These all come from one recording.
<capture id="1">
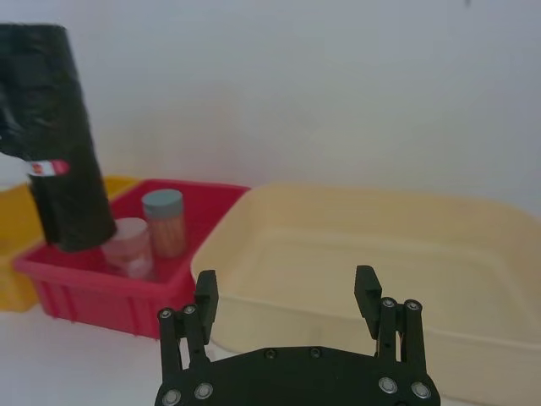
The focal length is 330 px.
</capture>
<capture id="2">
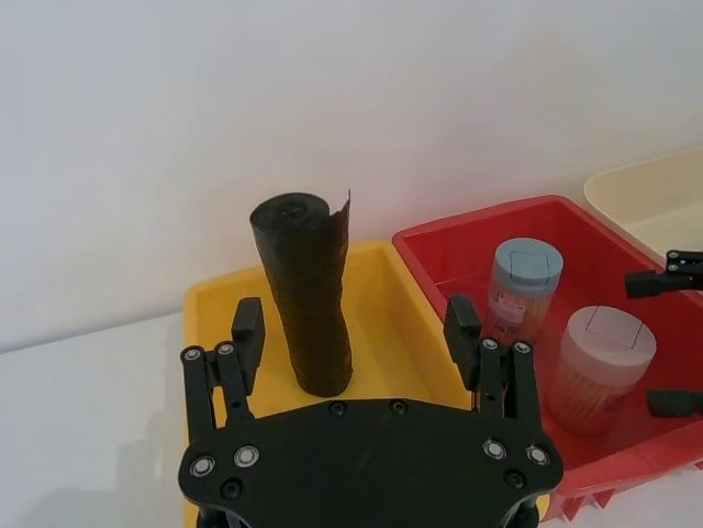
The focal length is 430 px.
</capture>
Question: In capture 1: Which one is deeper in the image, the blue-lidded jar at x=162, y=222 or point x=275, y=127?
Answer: Point x=275, y=127.

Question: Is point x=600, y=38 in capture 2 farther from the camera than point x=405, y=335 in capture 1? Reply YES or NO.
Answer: YES.

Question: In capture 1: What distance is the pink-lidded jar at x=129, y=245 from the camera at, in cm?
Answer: 36.0cm.

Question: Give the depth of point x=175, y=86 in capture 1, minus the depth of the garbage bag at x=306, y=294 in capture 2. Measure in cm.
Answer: 24.4cm.

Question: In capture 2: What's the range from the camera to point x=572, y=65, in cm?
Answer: 41.7cm.

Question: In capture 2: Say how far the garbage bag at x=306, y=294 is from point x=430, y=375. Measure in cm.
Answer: 13.1cm.

